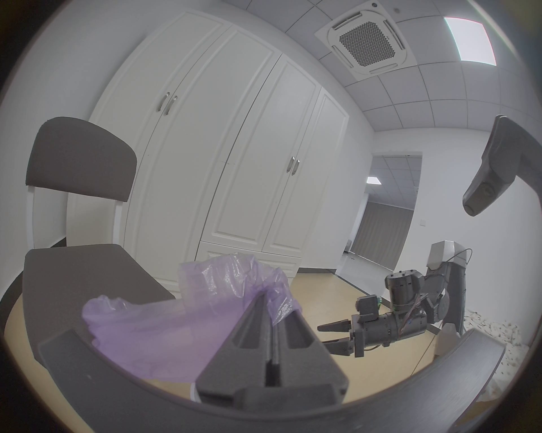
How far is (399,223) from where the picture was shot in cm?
447.0

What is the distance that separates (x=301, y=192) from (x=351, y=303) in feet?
5.007

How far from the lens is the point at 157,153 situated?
0.547 m

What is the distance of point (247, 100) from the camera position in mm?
679

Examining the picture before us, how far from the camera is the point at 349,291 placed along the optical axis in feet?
6.047

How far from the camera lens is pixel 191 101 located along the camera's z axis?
0.549 metres

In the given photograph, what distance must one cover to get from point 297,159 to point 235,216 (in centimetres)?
55.4

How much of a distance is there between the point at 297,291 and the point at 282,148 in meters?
1.393

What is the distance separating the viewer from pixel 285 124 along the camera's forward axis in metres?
0.825

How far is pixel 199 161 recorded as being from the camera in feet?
2.150

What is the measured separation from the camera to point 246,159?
2.518 ft

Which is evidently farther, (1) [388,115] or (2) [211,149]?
(1) [388,115]

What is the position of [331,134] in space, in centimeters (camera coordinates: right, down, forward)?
(49.1, -66.7, 102.4)

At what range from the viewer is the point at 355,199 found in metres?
2.330

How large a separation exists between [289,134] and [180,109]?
64.1 centimetres

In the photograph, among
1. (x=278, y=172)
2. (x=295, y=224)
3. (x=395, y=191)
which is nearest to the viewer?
(x=278, y=172)

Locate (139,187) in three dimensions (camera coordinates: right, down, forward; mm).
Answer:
(-623, -140, 538)

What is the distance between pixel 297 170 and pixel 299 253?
63.2 centimetres

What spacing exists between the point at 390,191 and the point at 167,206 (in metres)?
6.335

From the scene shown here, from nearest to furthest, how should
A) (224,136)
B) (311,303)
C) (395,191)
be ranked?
1. (224,136)
2. (311,303)
3. (395,191)

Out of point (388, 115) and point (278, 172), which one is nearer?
point (278, 172)

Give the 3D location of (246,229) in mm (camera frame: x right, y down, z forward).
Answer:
(-148, 70, 869)

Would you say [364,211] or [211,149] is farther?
[364,211]
